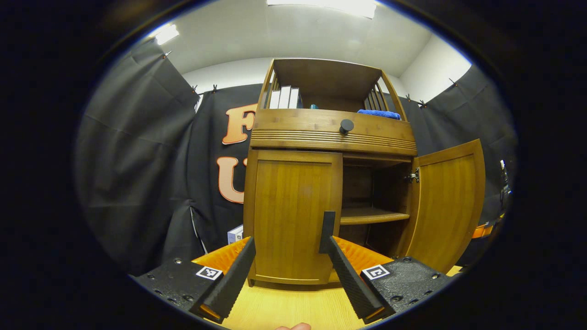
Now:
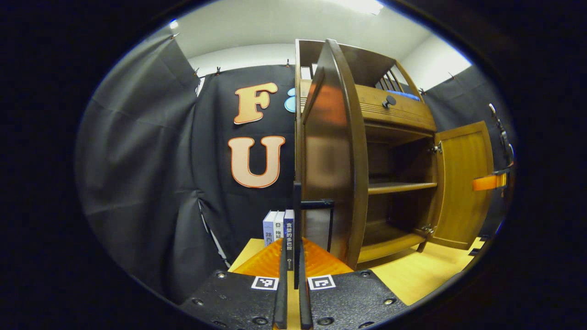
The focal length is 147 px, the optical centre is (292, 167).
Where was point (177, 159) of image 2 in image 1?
[174, 171]
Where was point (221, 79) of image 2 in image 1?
[217, 98]
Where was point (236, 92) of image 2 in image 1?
[227, 113]
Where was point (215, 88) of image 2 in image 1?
[211, 106]
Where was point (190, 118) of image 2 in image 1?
[187, 134]
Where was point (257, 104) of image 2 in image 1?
[243, 126]
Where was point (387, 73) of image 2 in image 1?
[374, 87]
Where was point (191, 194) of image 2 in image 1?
[185, 202]
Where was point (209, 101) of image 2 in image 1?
[205, 119]
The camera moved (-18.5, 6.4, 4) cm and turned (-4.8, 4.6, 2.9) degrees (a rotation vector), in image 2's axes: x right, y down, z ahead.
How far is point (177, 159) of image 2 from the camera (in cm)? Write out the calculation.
Match in image 1: (174, 171)
Lens distortion: too large to triangulate
Depth by eye ≈ 61.2 cm
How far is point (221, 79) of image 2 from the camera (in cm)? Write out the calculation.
Match in image 1: (217, 98)
Lens distortion: too large to triangulate
Depth by eye ≈ 80.0 cm
